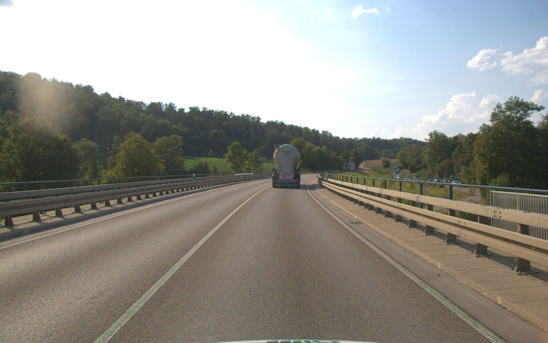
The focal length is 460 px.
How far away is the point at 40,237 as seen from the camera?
916 centimetres

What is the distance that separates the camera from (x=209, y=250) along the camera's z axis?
7.96 metres

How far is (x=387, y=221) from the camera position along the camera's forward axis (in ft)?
38.3

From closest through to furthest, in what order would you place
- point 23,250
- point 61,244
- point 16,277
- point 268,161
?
1. point 16,277
2. point 23,250
3. point 61,244
4. point 268,161

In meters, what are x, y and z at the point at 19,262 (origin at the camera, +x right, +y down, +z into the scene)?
(-3.89, 1.34, 6.91)

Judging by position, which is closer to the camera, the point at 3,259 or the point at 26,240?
the point at 3,259

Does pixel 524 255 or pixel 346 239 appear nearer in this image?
pixel 524 255

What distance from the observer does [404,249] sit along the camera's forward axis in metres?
8.42

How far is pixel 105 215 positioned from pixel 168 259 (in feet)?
24.3

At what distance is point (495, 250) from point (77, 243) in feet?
24.1

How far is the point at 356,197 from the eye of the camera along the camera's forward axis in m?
20.5

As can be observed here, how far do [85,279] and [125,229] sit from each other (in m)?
4.76

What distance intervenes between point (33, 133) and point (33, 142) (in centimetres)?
215

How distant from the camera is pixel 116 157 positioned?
72.0m

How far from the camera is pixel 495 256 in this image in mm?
6927

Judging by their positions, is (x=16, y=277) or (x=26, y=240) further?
(x=26, y=240)

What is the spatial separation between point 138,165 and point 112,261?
234 ft

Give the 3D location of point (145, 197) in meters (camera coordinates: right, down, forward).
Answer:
(-5.95, 1.24, 20.61)

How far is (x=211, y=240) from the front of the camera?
908 centimetres

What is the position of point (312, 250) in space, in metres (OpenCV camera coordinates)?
(0.60, 1.37, 8.14)

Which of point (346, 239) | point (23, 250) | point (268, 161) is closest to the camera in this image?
point (23, 250)

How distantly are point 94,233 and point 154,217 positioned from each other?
340cm

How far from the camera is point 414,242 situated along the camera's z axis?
893cm
